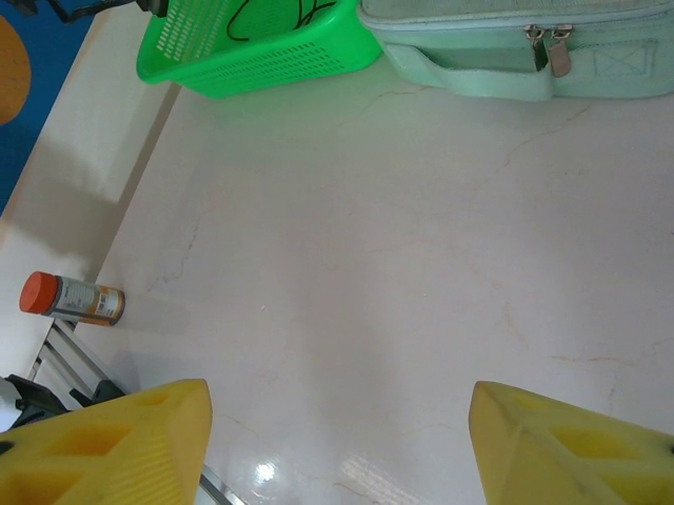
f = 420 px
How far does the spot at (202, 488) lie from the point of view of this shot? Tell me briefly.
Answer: About 40cm.
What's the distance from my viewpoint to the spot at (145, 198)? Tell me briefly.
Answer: It's about 63cm away.
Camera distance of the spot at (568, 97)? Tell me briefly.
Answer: About 31cm.
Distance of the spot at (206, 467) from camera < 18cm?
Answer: no
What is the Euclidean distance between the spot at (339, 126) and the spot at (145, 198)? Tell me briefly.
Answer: roughly 35cm
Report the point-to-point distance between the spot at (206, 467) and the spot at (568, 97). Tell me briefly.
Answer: Looks like 46cm.
